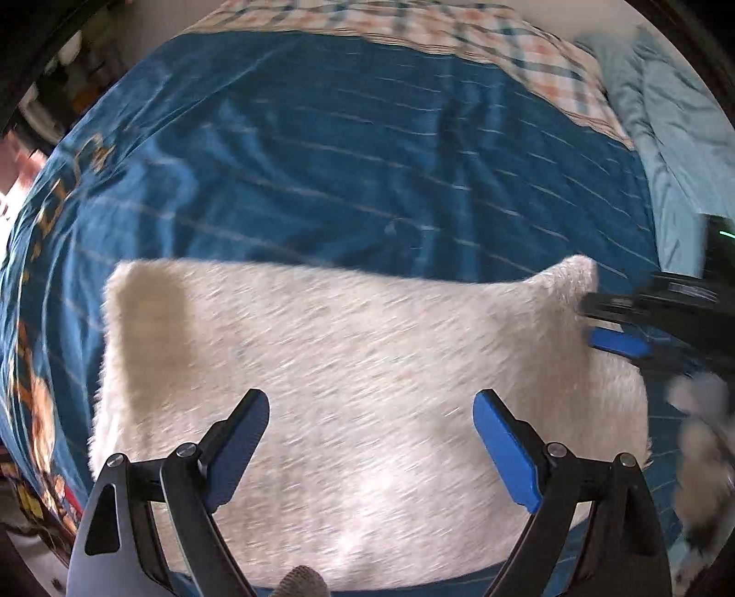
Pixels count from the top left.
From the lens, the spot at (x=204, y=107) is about 10.7 inches away.
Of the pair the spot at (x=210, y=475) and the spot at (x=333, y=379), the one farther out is the spot at (x=333, y=379).
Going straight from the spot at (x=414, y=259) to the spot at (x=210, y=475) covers 9.1 inches.
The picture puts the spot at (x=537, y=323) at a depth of 9.0 inches.
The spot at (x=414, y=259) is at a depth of 9.9 inches.
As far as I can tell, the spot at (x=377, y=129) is 11.2 inches from the camera.
